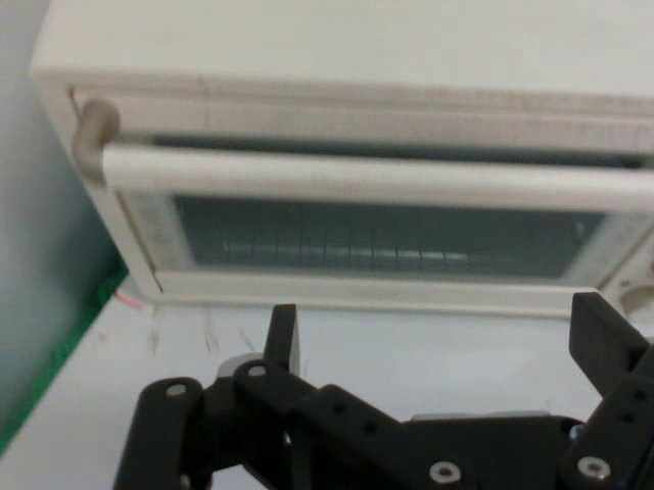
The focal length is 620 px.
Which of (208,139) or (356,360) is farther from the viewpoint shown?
(356,360)

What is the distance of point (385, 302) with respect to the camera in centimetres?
63.5

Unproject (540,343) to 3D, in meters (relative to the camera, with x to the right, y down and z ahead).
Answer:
(0.211, 0.099, 0.618)

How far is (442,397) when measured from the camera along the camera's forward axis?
1.895 feet

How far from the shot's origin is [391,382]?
59.0cm

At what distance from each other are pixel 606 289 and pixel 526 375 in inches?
4.32

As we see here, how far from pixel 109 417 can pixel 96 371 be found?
0.172ft

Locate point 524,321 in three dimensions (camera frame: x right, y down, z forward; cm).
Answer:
(20.2, 7.9, 63.9)

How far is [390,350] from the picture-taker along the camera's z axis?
2.008 feet

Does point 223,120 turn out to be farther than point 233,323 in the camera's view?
No

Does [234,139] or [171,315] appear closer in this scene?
[234,139]

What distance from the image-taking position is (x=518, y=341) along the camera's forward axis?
2.034 ft

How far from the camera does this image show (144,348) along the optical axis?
616 millimetres

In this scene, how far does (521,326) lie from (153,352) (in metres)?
0.371

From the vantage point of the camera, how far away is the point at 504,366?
60.0cm

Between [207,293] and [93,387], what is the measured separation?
137 mm

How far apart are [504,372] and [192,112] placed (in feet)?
1.282

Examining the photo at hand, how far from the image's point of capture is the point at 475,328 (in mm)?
631

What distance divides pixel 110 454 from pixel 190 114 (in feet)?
1.084

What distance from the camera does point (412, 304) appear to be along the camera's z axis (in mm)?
633

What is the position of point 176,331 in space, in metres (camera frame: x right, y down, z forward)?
(-0.153, 0.088, 0.628)
